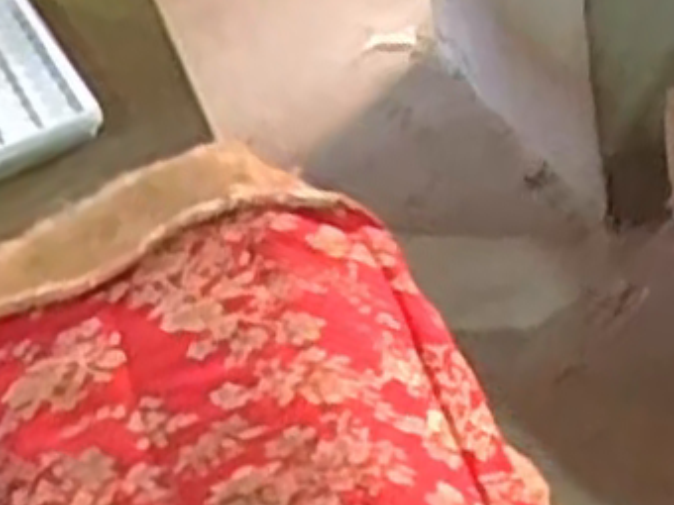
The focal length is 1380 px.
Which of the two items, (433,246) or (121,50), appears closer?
(121,50)

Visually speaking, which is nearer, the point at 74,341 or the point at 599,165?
the point at 74,341

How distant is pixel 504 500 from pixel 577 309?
36.94 inches

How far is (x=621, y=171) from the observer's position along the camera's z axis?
4.890 feet

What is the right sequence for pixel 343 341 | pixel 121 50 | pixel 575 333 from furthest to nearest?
pixel 575 333, pixel 121 50, pixel 343 341

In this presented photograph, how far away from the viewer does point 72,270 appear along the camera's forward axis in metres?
0.511

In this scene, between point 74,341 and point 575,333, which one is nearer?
point 74,341

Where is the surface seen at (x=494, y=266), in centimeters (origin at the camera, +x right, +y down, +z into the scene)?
(17.1, 1.6, 149.1)

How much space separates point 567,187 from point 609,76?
0.257 metres

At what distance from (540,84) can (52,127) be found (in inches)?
37.69

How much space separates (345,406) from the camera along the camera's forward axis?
439mm

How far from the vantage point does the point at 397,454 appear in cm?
42.9

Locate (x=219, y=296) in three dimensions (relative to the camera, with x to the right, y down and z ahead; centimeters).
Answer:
(-4.0, 1.5, 48.4)

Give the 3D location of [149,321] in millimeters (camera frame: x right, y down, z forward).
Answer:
(-62, 23, 482)

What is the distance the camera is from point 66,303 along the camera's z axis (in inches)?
19.45

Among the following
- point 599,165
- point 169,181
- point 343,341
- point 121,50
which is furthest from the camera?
point 599,165

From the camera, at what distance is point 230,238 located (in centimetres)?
50.3

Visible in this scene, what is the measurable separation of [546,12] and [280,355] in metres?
0.954

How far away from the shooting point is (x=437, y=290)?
1.493 meters

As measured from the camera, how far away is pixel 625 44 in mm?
1347

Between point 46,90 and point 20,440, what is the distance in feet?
0.633

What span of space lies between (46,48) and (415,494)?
29.9 cm

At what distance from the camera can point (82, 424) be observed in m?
0.455
